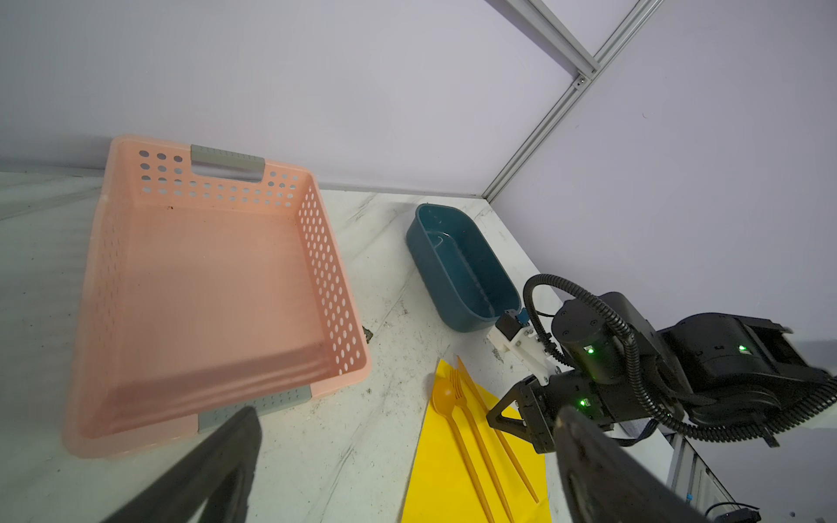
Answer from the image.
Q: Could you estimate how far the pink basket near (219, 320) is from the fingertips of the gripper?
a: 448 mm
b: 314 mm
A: b: 314 mm
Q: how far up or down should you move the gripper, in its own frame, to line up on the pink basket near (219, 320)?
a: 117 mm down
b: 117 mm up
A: a: 117 mm down
